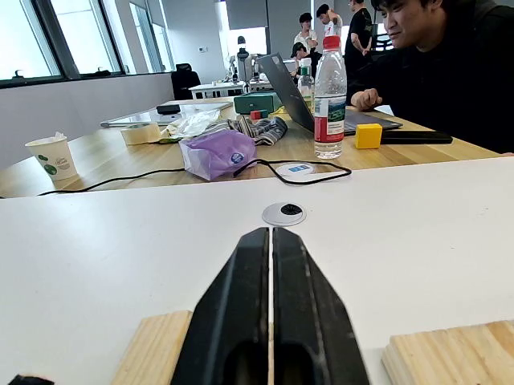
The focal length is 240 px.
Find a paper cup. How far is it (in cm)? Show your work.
Location: (50, 151)
Endpoints: (44, 138), (57, 180)
Apparent span = √((57 − 44)² + (180 − 138)²) = 44 px
Actual span ≈ 9.2 cm
Distance = focal length × actual span ÷ apparent span = 240 × 9.2 ÷ 44 = 50.2 cm
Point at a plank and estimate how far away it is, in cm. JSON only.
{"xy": [468, 354], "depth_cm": 13.6}
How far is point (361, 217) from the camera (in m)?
0.307
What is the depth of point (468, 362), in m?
0.132
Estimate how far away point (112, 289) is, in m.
0.232
